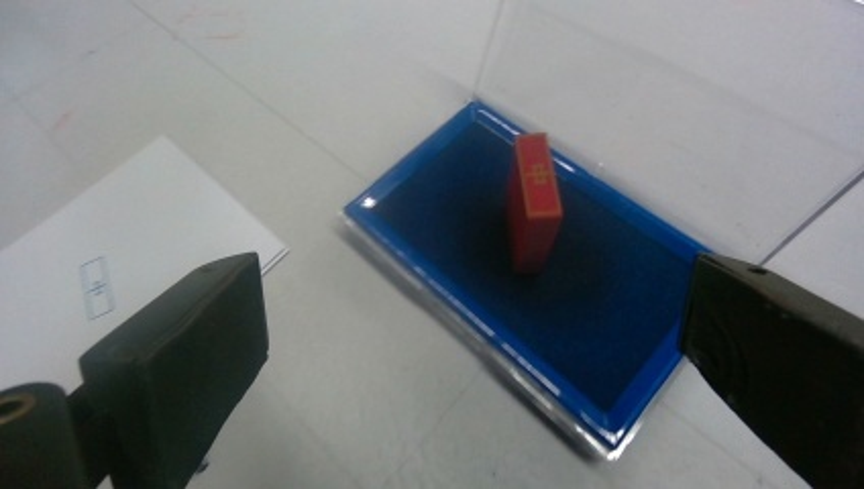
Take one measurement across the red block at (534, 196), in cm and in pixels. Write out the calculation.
True span ≈ 4.9 cm
Edge pixels: (534, 135), (534, 272)
Span in pixels = 272 − 135 = 137 px
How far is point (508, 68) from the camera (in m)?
0.24
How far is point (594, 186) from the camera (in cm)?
18.0
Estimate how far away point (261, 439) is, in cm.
16.1
